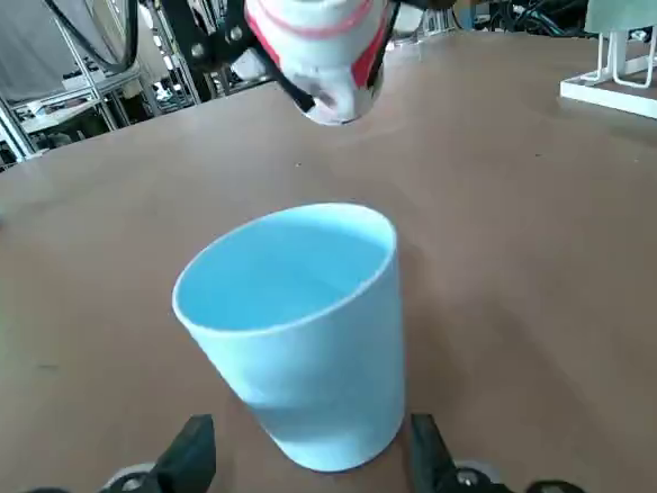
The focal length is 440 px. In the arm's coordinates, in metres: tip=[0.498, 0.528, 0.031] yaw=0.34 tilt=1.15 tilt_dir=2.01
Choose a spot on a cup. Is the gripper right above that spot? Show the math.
Cup: pixel (303, 337)
Spot straight below the gripper: (326, 453)
Gap right in the picture ≈ 0.011 m, ignoring height (the point only appears left of the landing spot because of the viewpoint)
Gap up in the picture ≈ -0.014 m, ignoring height (the point only appears above the landing spot because of the viewpoint)
Picture right, in the arm's axes = (cos(yaw), sin(yaw)) = (cos(0.34), sin(0.34)) = (0.943, 0.333)
Picture up, in the arm's axes = (-sin(yaw), cos(yaw)) = (-0.333, 0.943)
Move = gap right * picture right + gap up * picture up = 0.011 * (0.943, 0.333) + (-0.014) * (-0.333, 0.943) = (0.015, -0.010) m
Goal = tip + move = (0.498, 0.528) + (0.015, -0.010) = (0.513, 0.518) m
Length of the move = sqrt(0.015^2 + (-0.010)^2) = 0.018 m
Lined up (within 0.02 m)? 0.018 < 0.02, so yes
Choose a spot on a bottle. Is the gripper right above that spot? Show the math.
Bottle: pixel (321, 51)
Spot straight below the gripper: (326, 453)
Gap right in the picture ≈ 0.027 m
Gap up in the picture ≈ 0.111 m
Picture right, in the arm's axes = (cos(yaw), sin(yaw)) = (cos(0.34), sin(0.34)) = (0.943, 0.333)
Picture up, in the arm's axes = (-sin(yaw), cos(yaw)) = (-0.333, 0.943)
Move = gap right * picture right + gap up * picture up = 0.027 * (0.943, 0.333) + 0.111 * (-0.333, 0.943) = (-0.012, 0.114) m
Goal = tip + move = (0.498, 0.528) + (-0.012, 0.114) = (0.486, 0.642) m
Length of the move = sqrt((-0.012)^2 + 0.114^2) = 0.115 m
Lined up (within 0.02 m)? 0.115 >= 0.02, so no
